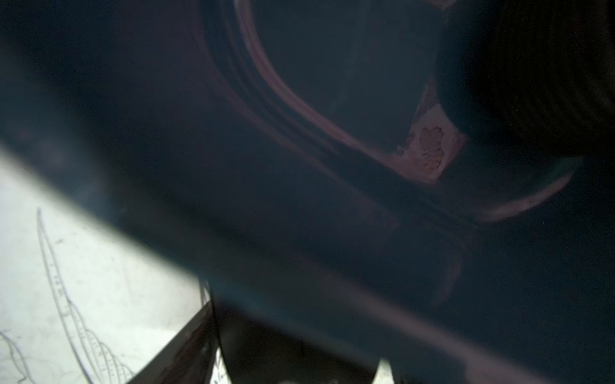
**Looking at this photo, what's the depth of point <129, 266>? Roughly is fine.**
89 mm.

**how far between point <189, 366> and point <205, 334>
Roughly is fine.**
10 mm.

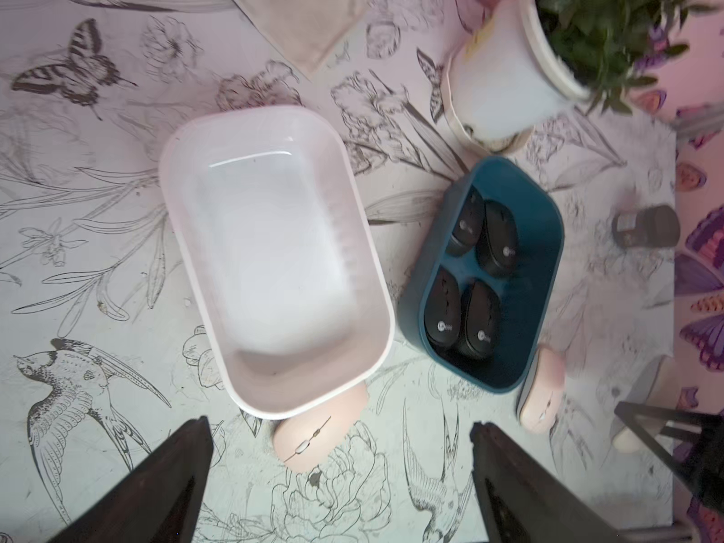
**Looking at this photo, what's the depth of point <344, 293>? Roughly is fine.**
349 mm.

**how far between point <491, 320> and point <409, 118>
Roughly is fine.**
266 mm.

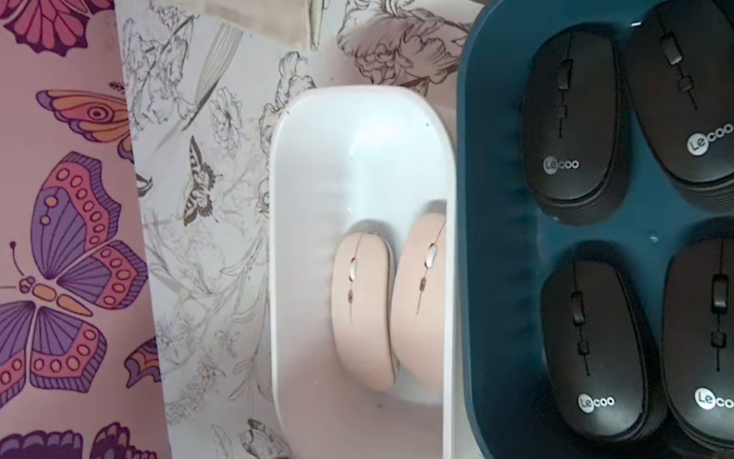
**Looking at this photo, what's the depth of point <354, 395>? Roughly is fine.**
415 mm.

**how far between point <653, 233> and point <72, 126>
Roughly is fine.**
719 mm.

